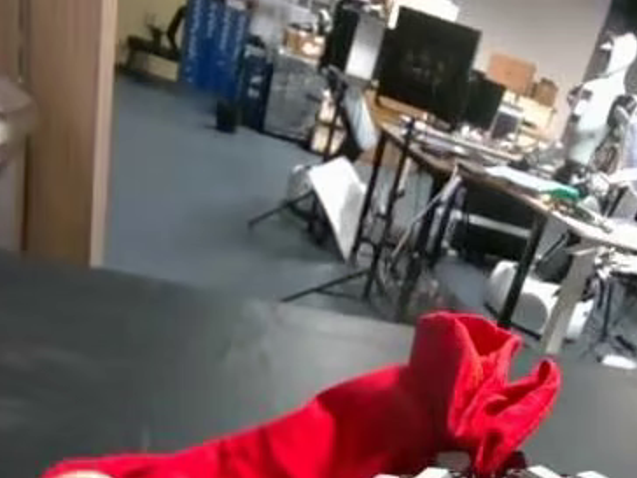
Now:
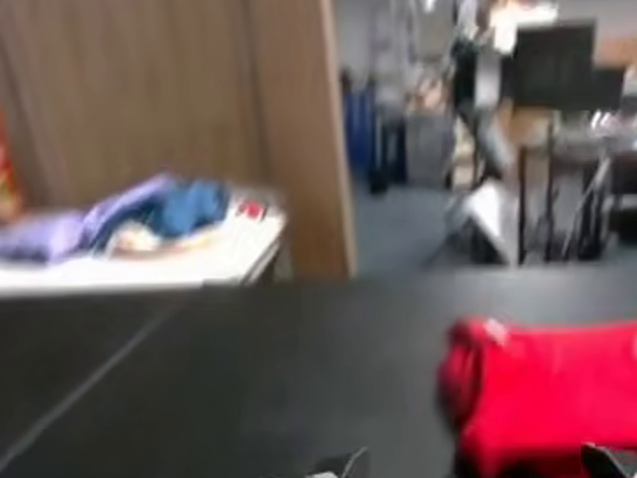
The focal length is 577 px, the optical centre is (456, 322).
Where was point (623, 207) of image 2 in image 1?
[470, 222]
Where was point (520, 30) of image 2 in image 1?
[402, 9]
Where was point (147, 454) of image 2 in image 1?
out of view
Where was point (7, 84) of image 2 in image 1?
out of view
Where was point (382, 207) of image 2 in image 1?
[226, 147]
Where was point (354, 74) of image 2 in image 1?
out of view
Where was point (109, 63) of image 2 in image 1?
out of view
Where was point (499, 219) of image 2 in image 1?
[344, 200]
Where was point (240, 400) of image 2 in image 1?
out of view
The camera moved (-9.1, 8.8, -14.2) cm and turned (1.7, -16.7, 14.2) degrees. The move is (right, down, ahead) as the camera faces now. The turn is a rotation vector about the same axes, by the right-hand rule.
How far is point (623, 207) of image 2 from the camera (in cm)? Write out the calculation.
Same point in image 1: (470, 222)
Lens distortion: small
Corrected for the turn = (470, 222) rotated by (-1.7, 16.7, -14.2) degrees = (618, 214)
Shift in y = 214 − 207 = 7 px, too small to triangulate
Depth ≈ 405.9 cm
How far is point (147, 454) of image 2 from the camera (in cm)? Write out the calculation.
Same point in image 1: out of view, so can't triangulate
Depth ≈ 37.1 cm
